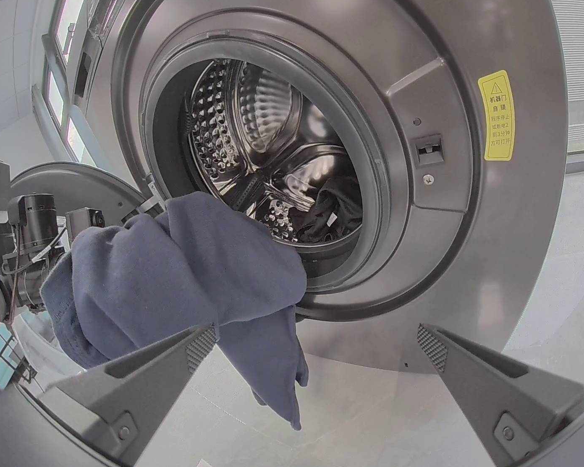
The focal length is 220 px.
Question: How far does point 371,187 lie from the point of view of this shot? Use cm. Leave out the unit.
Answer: 15.7

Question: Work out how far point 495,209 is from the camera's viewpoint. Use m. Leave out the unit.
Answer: 0.115

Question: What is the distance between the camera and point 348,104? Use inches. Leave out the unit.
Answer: 4.9

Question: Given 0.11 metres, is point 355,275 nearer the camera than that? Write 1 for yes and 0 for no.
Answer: 0

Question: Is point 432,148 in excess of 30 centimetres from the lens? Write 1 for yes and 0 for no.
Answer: 0

